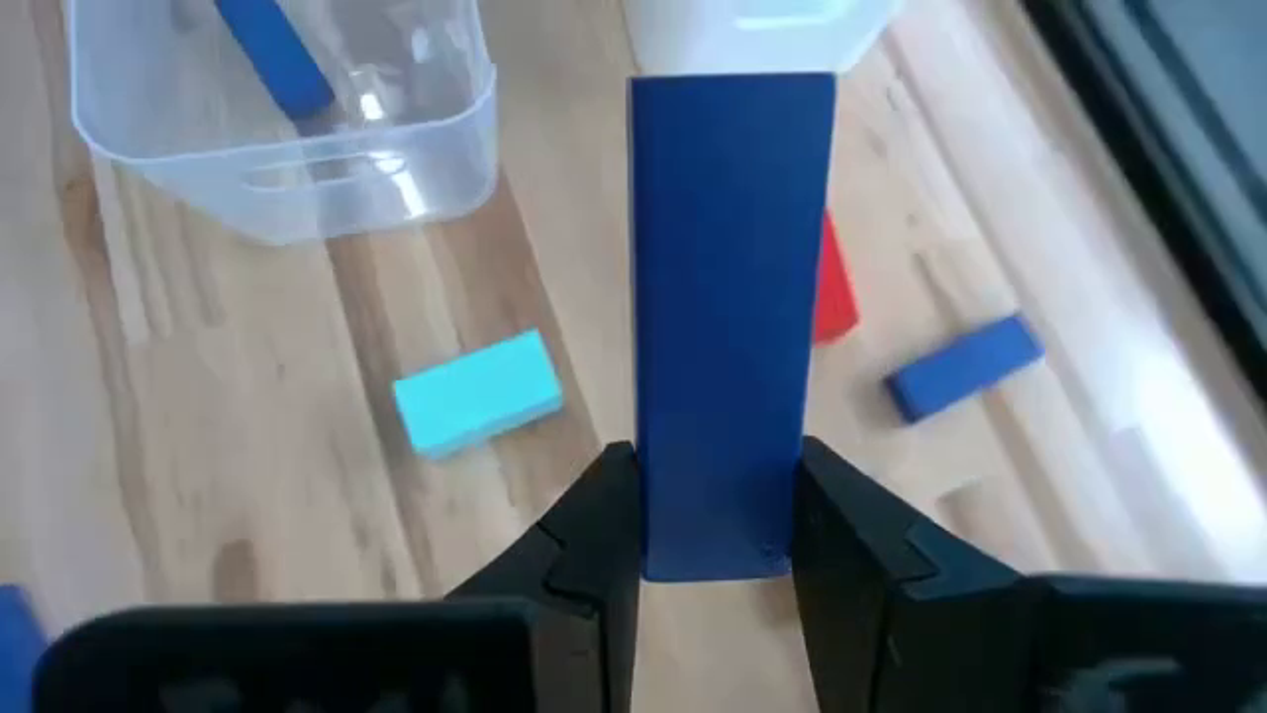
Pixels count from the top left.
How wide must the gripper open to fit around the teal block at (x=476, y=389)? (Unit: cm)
Around 3.5 cm.
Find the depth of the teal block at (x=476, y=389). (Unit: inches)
Around 9.9 in.
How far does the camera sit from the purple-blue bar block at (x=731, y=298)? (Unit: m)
Around 0.088 m.
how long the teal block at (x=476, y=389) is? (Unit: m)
Around 0.061 m.
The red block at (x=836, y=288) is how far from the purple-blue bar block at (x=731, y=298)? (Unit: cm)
Around 20.8 cm.
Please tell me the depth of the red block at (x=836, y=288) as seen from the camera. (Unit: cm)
Around 28.2 cm.
